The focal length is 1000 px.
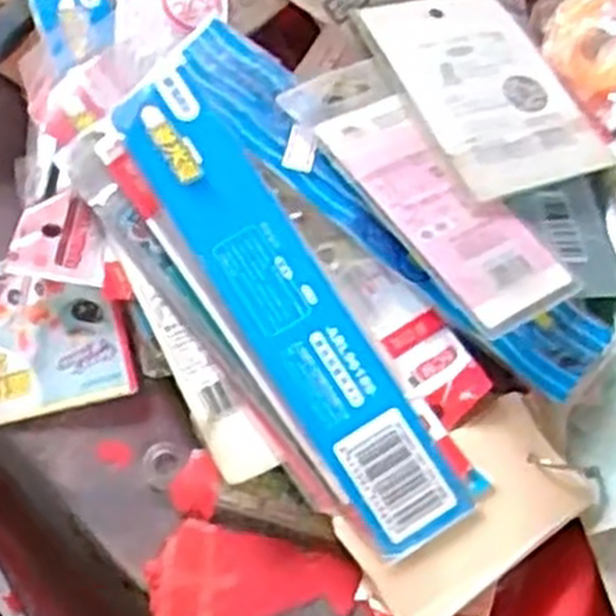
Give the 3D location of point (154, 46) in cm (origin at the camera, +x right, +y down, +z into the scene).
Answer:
(-6.9, -11.7, 45.6)

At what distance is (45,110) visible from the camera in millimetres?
452

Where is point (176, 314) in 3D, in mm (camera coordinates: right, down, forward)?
(-55, 3, 416)

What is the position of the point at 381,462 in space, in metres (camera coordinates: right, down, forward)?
(0.029, 0.061, 0.388)

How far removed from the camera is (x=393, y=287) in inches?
16.94

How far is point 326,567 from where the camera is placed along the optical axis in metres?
0.403

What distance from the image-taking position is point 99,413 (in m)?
0.429

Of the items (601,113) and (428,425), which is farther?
(601,113)

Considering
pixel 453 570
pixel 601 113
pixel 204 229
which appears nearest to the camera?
pixel 453 570

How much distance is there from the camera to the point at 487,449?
1.313 ft

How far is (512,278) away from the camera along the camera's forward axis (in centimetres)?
41.3

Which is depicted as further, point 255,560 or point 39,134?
point 39,134

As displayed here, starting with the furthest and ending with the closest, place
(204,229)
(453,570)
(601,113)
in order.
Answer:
(601,113), (204,229), (453,570)

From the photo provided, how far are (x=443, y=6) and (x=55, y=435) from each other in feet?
0.908

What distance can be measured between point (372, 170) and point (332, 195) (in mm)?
20

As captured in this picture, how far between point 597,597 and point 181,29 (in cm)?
30.8

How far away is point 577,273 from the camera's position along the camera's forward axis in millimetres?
428

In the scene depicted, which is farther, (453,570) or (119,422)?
(119,422)

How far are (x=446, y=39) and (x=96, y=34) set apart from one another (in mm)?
163

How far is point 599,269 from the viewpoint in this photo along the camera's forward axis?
1.432 ft

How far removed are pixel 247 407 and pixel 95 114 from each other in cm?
14.8

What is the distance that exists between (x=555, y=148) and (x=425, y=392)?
13.3cm

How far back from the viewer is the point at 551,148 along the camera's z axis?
45.7cm
